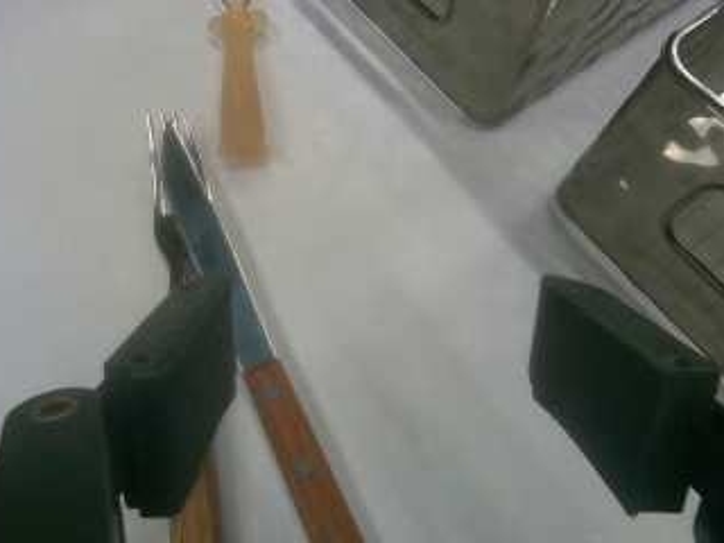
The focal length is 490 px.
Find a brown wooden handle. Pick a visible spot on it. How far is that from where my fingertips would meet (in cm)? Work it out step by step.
Where the fingertips would meet: at (377, 300), depth: about 11.2 cm
Brown wooden handle: at (317, 498), depth: about 15.2 cm
Forward = object depth - fingertip depth = 15.2 - 11.2 = 4.0 cm
Right of the fingertips: about -1.5 cm
Down from the fingertips: about 6.4 cm
Distance = sqrt(forward^2 + right^2 + down^2) = sqrt(4.0^2 + (-1.5)^2 + 6.4^2) = 7.7 cm
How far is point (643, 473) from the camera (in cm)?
7.1
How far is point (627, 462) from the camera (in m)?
0.073
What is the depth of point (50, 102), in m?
0.222
